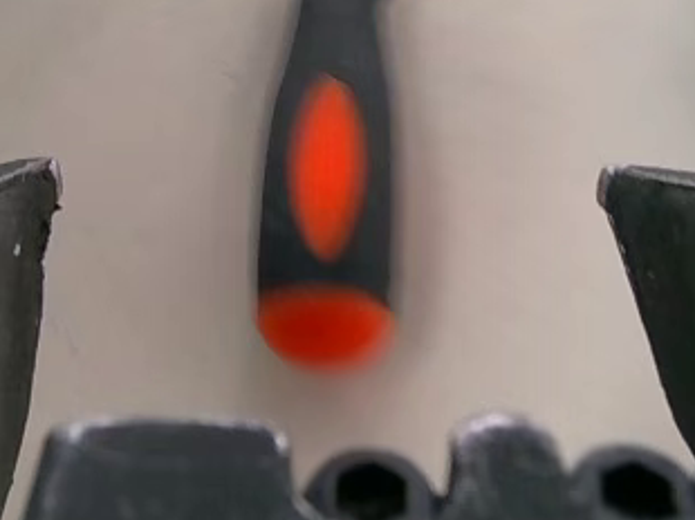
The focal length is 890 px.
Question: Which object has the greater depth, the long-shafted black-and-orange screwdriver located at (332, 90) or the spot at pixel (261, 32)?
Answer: spot at pixel (261, 32)

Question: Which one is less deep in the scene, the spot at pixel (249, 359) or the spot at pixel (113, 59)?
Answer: spot at pixel (249, 359)

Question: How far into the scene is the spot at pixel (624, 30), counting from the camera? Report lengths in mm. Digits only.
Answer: 178

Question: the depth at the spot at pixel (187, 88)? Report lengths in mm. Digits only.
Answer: 172

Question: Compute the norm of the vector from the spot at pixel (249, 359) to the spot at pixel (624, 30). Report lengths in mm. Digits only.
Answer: 99

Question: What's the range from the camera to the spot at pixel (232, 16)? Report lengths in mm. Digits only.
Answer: 179

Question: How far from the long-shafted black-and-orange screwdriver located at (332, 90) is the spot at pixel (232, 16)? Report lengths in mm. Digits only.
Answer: 42

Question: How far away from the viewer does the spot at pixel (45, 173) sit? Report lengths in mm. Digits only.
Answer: 99

